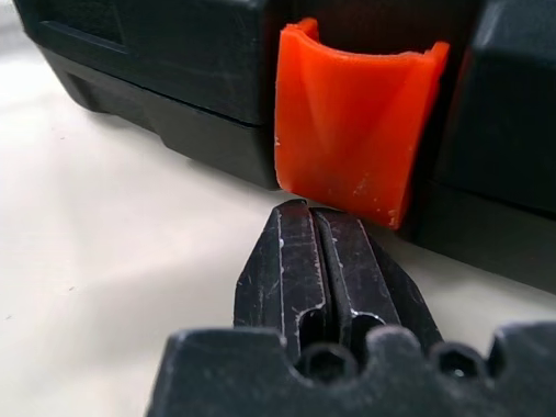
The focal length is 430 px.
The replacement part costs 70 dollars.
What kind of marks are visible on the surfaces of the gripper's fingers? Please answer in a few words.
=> Light scratches and worn edges
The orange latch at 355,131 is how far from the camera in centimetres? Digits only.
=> 7.6
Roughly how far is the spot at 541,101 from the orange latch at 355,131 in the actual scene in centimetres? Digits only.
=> 2.8
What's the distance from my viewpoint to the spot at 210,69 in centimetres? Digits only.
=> 8.5
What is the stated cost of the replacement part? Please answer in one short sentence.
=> The replacement part costs 70 dollars.
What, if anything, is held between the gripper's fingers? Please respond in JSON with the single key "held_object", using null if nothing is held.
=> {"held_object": null}
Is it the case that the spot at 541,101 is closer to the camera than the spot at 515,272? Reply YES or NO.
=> YES
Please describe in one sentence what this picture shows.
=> A black gripper with its fingers closed together is positioned over a pale surface, close to a black object with a bright orange piece on its side.
